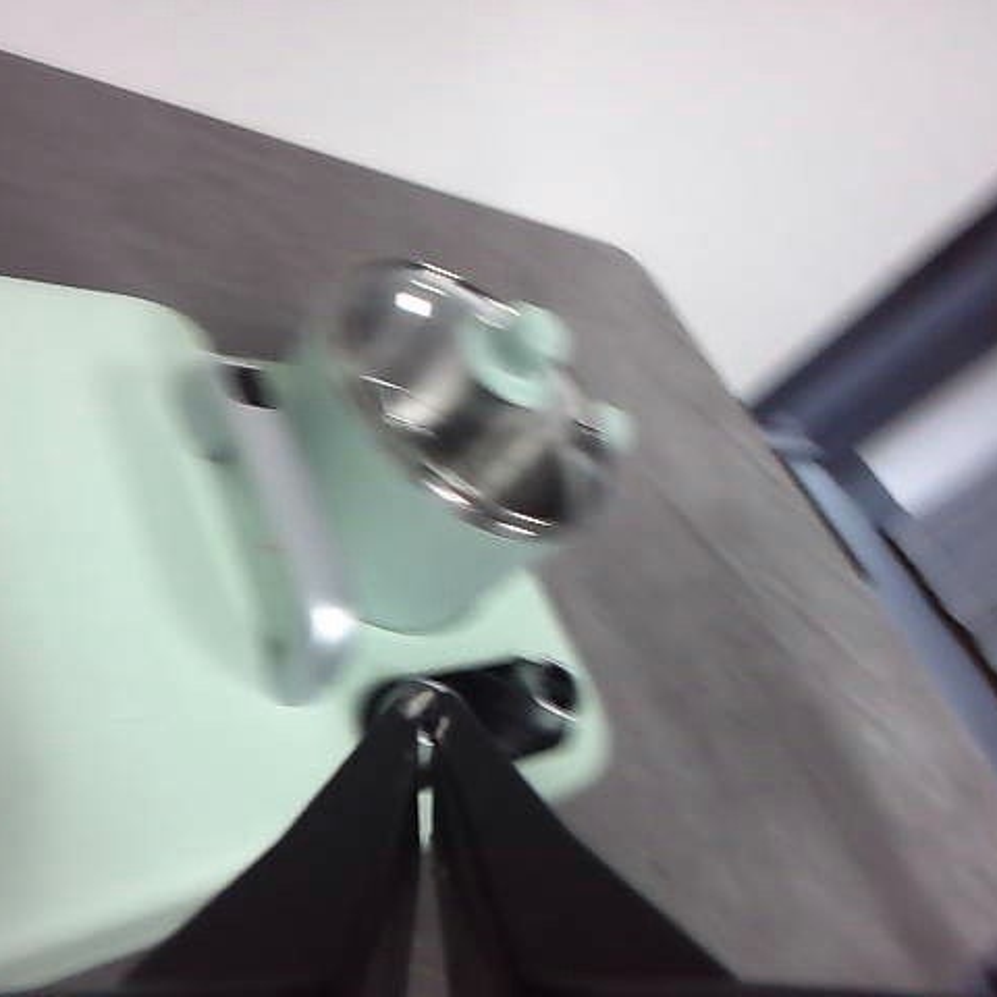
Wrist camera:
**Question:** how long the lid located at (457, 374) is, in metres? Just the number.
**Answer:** 0.154

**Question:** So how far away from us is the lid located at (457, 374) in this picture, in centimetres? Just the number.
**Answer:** 41.3

